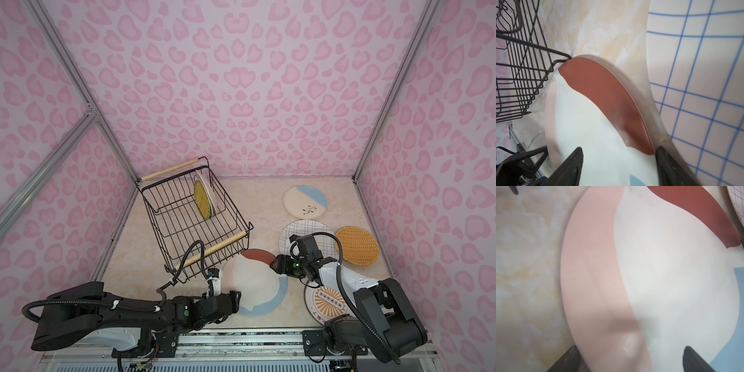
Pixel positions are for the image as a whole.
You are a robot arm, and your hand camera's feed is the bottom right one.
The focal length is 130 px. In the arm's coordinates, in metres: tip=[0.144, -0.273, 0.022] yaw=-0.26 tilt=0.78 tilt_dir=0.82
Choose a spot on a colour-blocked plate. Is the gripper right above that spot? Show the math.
Colour-blocked plate: pixel (660, 275)
Where the gripper would land: (621, 349)
Gap right in the picture: about 0.042 m
Gap up in the picture: about 0.061 m
Picture right, in the arm's axes = (cos(yaw), sin(yaw)) = (cos(-0.26), sin(-0.26)) = (0.966, -0.257)
Picture up, in the arm's axes = (-sin(yaw), cos(yaw)) = (0.257, 0.966)
Move = gap right * picture right + gap up * picture up = 0.042 * (0.966, -0.257) + 0.061 * (0.257, 0.966) = (0.056, 0.048) m
Target = tip + move = (0.144, -0.273) + (0.056, 0.048) = (0.200, -0.225) m
Distance to move = sqrt(0.056^2 + 0.048^2) = 0.074 m
Lined up (within 0.02 m)? 0.074 >= 0.02, so no
